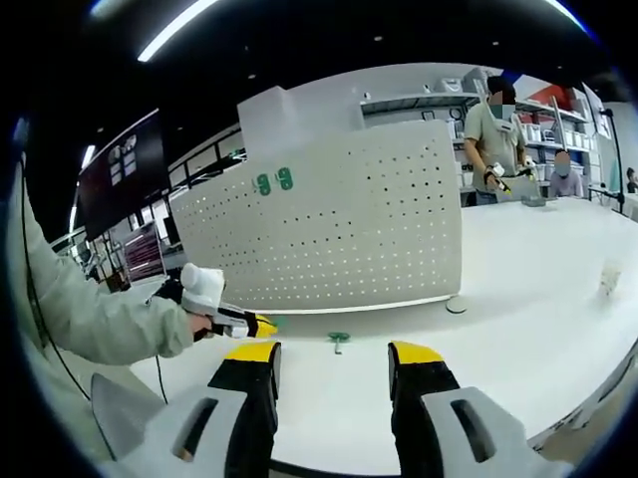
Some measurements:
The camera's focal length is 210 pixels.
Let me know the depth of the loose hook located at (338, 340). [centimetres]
About 37.5 cm from the camera.
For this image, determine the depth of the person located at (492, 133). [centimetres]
I'd estimate 87.8 cm.
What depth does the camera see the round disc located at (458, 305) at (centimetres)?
It's about 37.9 cm away.
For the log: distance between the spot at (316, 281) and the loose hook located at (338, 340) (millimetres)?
The distance is about 139 mm.
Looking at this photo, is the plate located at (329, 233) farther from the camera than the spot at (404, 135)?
Yes
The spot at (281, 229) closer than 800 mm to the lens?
Yes
